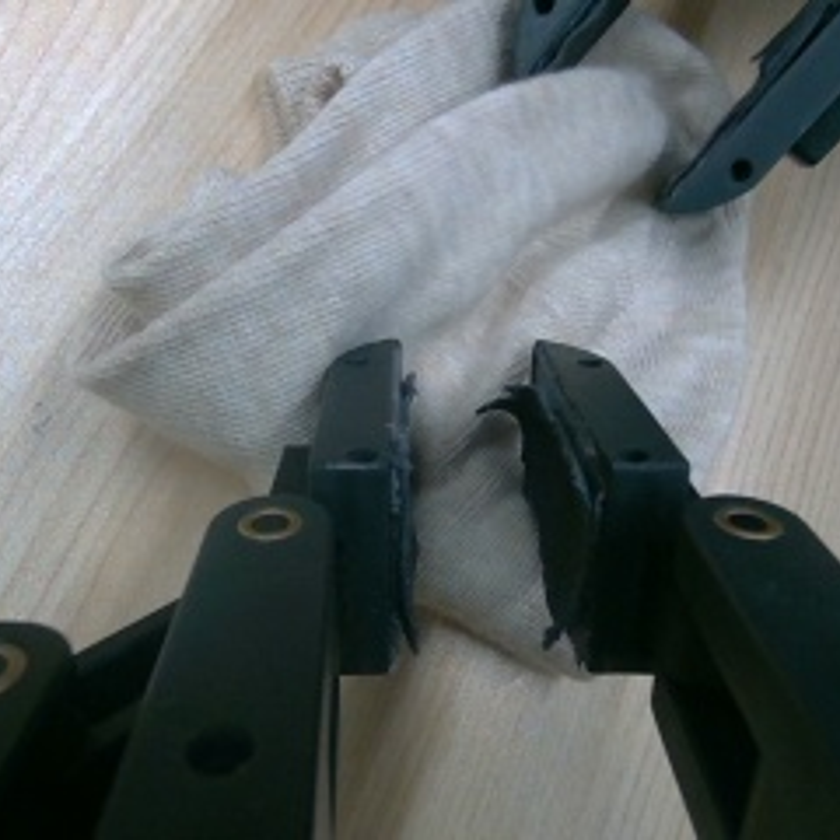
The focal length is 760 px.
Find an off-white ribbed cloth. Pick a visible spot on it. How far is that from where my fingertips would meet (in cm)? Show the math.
Where the fingertips would meet: pixel (478, 471), depth ≈ 11.4 cm
Off-white ribbed cloth: pixel (446, 225), depth ≈ 10.1 cm
Forward = object depth - fingertip depth = 10.1 - 11.4 = -1.3 cm
Right of the fingertips ≈ -0.5 cm
Down from the fingertips ≈ -3.3 cm
Distance = √(forward² + right² + down²) = √((-1.3)² + (-0.5)² + (-3.3)²) = 3.6 cm
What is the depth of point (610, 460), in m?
0.075
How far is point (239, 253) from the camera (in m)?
0.095
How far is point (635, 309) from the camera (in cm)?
11.6
